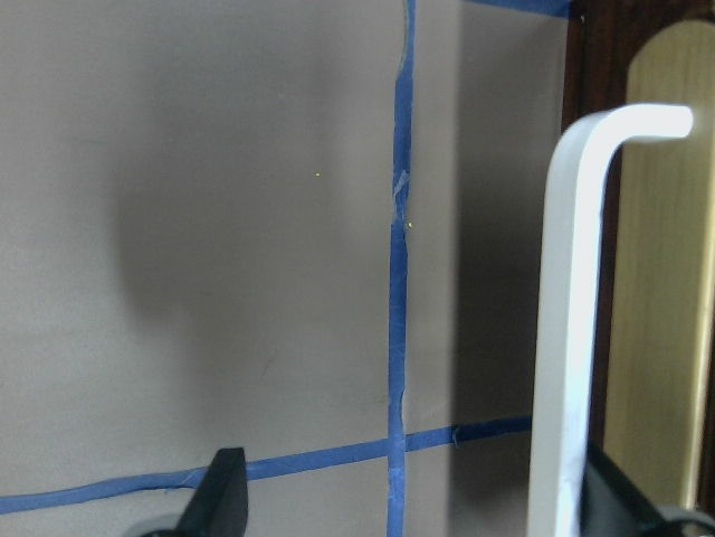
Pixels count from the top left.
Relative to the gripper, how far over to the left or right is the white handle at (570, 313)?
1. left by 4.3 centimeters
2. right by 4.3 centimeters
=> 2. right by 4.3 centimeters
